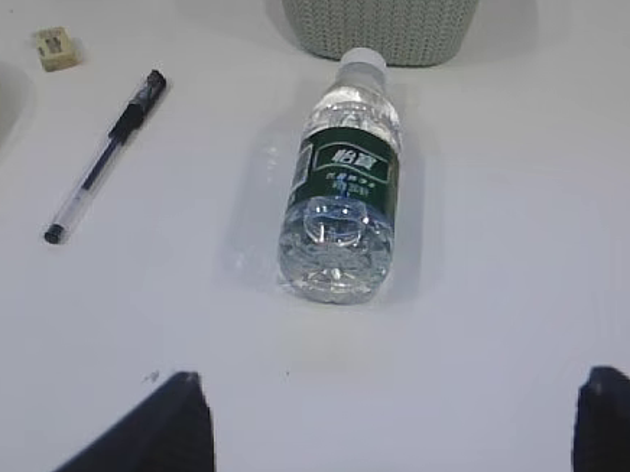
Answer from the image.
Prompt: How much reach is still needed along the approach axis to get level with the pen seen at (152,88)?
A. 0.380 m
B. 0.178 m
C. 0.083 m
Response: A

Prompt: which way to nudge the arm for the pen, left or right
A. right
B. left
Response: B

